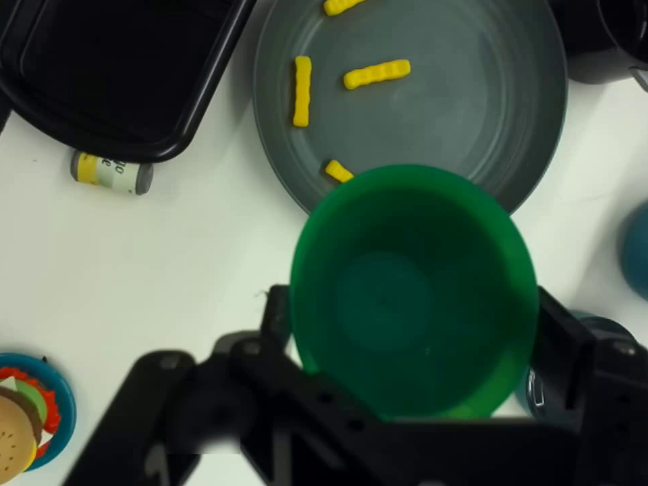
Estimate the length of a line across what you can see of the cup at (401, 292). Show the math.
True size ≈ 7.5 cm
Opposite edges: (289, 292), (538, 292)
Size in the image = 538 - 289 = 249 px
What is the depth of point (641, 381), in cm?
10.0
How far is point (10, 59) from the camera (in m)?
0.35
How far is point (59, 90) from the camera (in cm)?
37.0
